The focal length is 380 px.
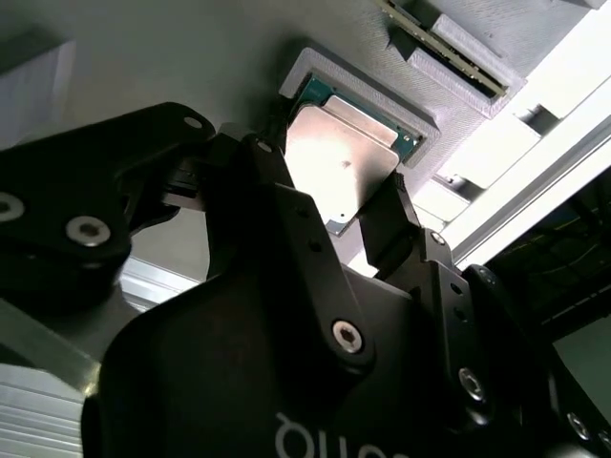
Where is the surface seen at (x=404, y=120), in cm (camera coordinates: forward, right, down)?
(13.4, 3.6, -3.8)

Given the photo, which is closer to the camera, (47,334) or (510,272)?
(47,334)

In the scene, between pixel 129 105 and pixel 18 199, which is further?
pixel 129 105

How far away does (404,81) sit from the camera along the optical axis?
135mm

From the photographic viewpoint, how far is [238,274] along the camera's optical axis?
0.266ft

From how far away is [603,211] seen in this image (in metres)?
0.89

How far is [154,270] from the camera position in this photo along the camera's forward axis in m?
0.21

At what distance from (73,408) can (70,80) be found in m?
0.30

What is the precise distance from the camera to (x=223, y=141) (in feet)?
0.38

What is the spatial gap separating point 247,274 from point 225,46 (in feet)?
0.28

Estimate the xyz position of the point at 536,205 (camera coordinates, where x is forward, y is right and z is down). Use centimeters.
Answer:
(17.7, 11.0, -1.0)

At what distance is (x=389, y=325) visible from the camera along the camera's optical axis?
87 mm

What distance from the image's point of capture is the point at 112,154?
0.267ft

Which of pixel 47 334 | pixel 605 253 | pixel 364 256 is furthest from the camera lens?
pixel 605 253

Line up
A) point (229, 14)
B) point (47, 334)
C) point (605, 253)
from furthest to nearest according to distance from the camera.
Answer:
point (605, 253) > point (229, 14) > point (47, 334)

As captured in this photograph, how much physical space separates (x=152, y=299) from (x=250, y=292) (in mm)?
172

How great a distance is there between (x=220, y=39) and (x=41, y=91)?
0.207 ft

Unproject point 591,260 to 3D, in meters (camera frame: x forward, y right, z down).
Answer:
(1.318, 1.015, 0.117)

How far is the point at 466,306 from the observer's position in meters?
0.10

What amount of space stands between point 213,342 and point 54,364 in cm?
2.5

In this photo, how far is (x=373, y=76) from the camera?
0.438 ft

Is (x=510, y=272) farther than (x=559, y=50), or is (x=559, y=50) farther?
(x=510, y=272)

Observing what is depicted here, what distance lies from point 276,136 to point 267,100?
20 mm
